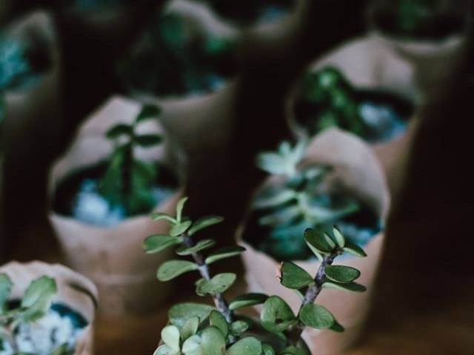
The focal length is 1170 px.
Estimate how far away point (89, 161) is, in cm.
55.2
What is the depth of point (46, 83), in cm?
57.5
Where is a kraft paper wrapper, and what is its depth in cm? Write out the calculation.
Location: (123, 238)
Edges: (107, 103), (123, 315)
Size in pixels = sqrt((123 - 107)^2 + (315 - 103)^2) = 213 px
Actual size ≈ 9.4 cm
Distance = focal length * actual size / size in pixels = 1170 * 9.4 / 213 = 51.6 cm
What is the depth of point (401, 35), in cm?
61.6
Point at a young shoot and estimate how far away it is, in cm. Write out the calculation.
Location: (130, 168)
Edges: (126, 214), (144, 106)
Size in pixels = sqrt((144 - 126)^2 + (214 - 106)^2) = 109 px
Actual size ≈ 4.8 cm
Distance = focal length * actual size / size in pixels = 1170 * 4.8 / 109 = 51.5 cm
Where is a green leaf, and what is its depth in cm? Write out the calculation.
Location: (188, 313)
Edges: (168, 316), (214, 308)
Size in pixels = sqrt((214 - 168)^2 + (316 - 308)^2) = 47 px
Actual size ≈ 1.7 cm
Distance = focal length * actual size / size in pixels = 1170 * 1.7 / 47 = 42.3 cm
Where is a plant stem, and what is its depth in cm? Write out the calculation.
Location: (312, 293)
Edges: (292, 341), (336, 249)
Size in pixels = sqrt((336 - 292)^2 + (341 - 249)^2) = 102 px
Actual size ≈ 3.5 cm
Distance = focal length * actual size / size in pixels = 1170 * 3.5 / 102 = 40.1 cm
